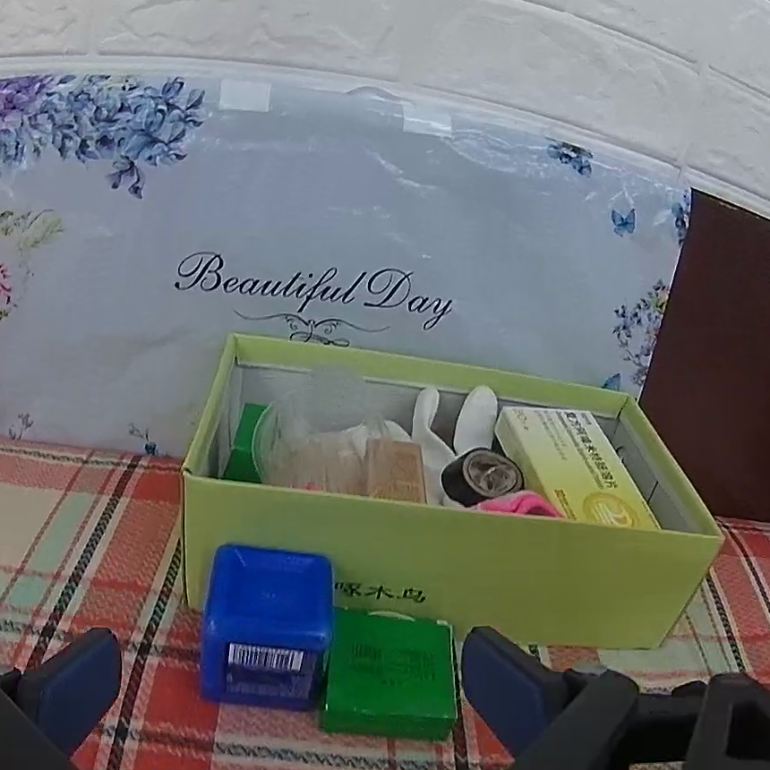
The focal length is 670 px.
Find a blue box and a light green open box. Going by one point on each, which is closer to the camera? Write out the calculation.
Blue box: pixel (269, 626), depth ≈ 27.0 cm
Light green open box: pixel (443, 577), depth ≈ 31.7 cm
Compare the depths: 27.0 < 31.7
Closer: blue box
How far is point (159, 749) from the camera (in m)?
0.273
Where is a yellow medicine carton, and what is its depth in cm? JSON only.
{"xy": [577, 465], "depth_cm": 36.4}
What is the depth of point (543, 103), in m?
0.355
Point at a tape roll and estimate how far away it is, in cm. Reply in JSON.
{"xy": [483, 478], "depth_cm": 35.8}
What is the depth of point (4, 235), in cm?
38.5
